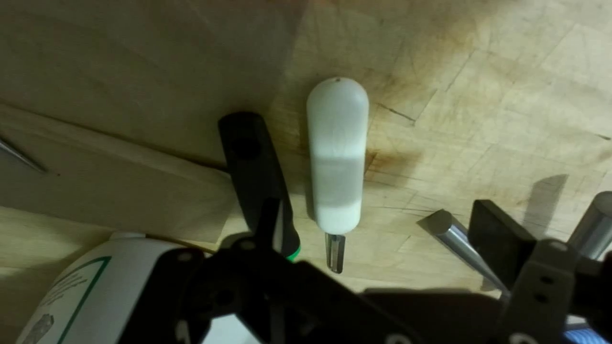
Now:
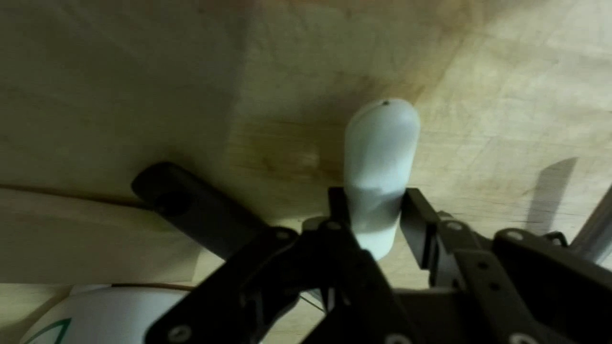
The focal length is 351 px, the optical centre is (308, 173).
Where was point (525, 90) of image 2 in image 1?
[522, 105]
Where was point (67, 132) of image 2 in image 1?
[147, 89]
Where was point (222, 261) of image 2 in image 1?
[245, 228]
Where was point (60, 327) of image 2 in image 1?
[101, 262]
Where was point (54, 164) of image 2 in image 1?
[130, 116]
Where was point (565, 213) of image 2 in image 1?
[555, 229]
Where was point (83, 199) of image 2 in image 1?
[144, 150]
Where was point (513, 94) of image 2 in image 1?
[511, 107]
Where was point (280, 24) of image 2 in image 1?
[328, 24]
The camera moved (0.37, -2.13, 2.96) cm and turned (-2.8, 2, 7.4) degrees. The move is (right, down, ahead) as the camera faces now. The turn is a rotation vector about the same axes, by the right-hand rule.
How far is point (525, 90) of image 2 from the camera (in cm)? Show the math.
Same point in image 1: (522, 105)
Lens distortion: small
Corrected for the turn = (522, 105) rotated by (2.8, -2, -7.4) degrees = (497, 62)
Shift in x = 497 − 525 = -28 px
Pixels from centre = 497 − 308 = 189 px
Depth = (focal length × move right − pixels from centre × move ahead) ÷ shift = (351 × 0.37 − 189 × 2.96) ÷ (-28) = (129.87 − 559.44) ÷ (-28) = -429.57 ÷ (-28) = 15.3 cm
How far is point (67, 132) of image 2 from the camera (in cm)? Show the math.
Same point in image 1: (147, 89)
Lens distortion: small
Corrected for the turn = (147, 89) rotated by (2.8, -2, -7.4) degrees = (119, 92)
Shift in x = 119 − 67 = 52 px
Pixels from centre = 119 − 308 = -189 px
Depth = (focal length × move right − pixels from centre × move ahead) ÷ shift = (351 × 0.37 − (-189) × 2.96) ÷ 52 = (129.87 − (-559.44)) ÷ 52 = 689.31 ÷ 52 = 13.3 cm
